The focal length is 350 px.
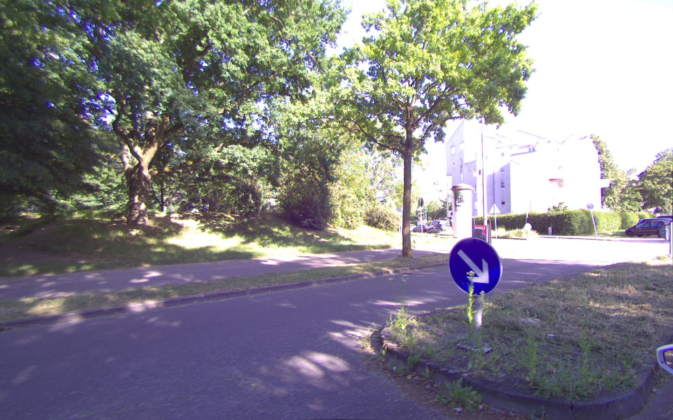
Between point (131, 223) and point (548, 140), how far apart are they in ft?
190

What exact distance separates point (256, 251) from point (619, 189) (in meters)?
90.4

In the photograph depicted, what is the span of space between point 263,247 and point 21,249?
922cm

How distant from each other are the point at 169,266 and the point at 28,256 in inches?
213

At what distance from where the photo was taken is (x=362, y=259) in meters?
14.1

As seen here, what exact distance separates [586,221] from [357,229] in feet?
92.1

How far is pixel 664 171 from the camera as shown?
7408 cm

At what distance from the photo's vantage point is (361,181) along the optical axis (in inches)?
1120

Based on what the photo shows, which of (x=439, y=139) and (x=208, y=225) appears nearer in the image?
(x=439, y=139)

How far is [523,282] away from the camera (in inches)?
338

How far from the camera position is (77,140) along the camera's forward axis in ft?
36.9

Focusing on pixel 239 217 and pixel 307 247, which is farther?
pixel 239 217

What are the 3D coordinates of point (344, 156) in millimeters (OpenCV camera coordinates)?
(441, -4126, 26213)

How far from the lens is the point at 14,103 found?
33.0 feet

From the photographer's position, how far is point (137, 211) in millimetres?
18825

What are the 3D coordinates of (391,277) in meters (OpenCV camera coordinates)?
(1.57, 1.88, 10.44)

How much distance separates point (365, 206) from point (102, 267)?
22528 mm

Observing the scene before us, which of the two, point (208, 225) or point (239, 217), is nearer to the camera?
point (208, 225)

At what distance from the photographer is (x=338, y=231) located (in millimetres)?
25026

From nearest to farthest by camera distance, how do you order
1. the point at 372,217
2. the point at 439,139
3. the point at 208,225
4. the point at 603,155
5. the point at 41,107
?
the point at 41,107 < the point at 439,139 < the point at 208,225 < the point at 372,217 < the point at 603,155

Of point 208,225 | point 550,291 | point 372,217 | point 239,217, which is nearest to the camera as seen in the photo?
point 550,291

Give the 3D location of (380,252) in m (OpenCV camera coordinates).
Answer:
(2.02, 1.85, 16.79)

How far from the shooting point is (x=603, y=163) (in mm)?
76058
